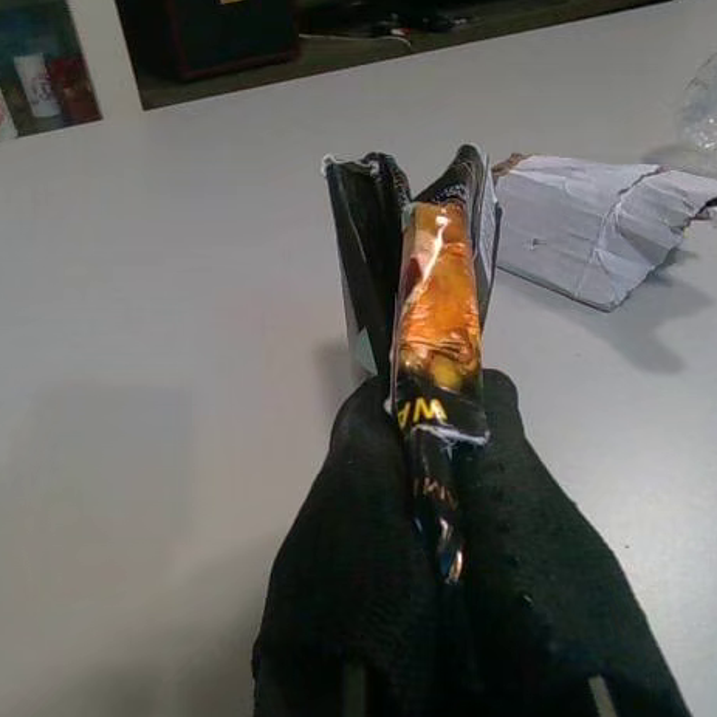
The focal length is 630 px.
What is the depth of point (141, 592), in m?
0.153
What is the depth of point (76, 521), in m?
0.171
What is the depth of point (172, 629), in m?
0.145
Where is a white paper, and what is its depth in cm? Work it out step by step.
Pixel: (589, 226)
Edges: (613, 308), (624, 164)
Size in pixels = √((624 - 613)² + (308 - 164)²) = 144 px
Real size ≈ 5.5 cm
Depth = focal length × real size / size in pixels = 630 × 5.5 / 144 = 24.1 cm
